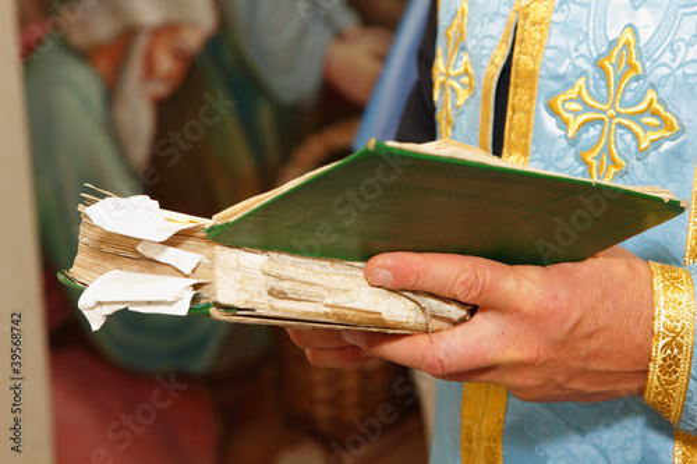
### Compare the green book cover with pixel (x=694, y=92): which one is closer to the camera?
the green book cover

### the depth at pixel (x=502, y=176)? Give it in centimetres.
50.9 centimetres

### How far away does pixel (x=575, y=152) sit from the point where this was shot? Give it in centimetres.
69.9 centimetres

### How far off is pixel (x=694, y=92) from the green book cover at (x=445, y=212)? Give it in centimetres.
22.2 centimetres

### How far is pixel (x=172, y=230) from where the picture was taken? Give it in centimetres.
52.6 centimetres

